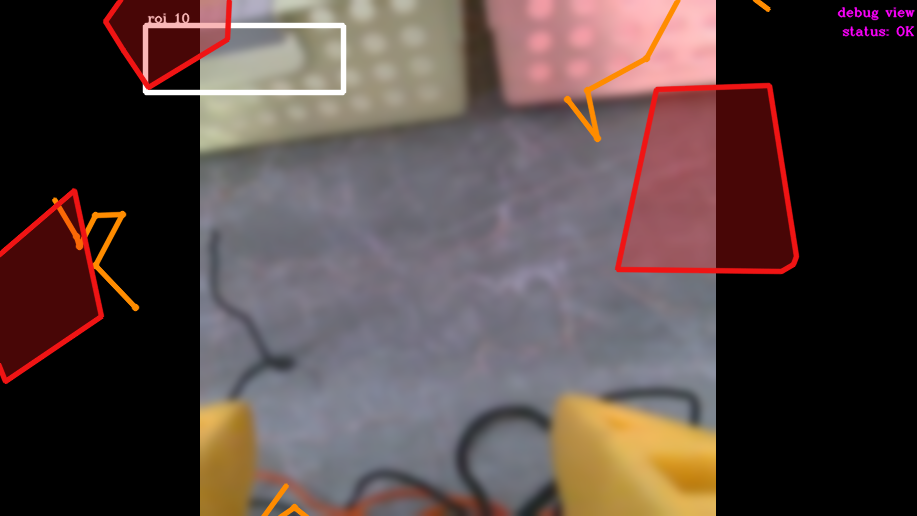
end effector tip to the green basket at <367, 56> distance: 14.4 cm
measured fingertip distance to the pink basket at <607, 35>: 15.6 cm
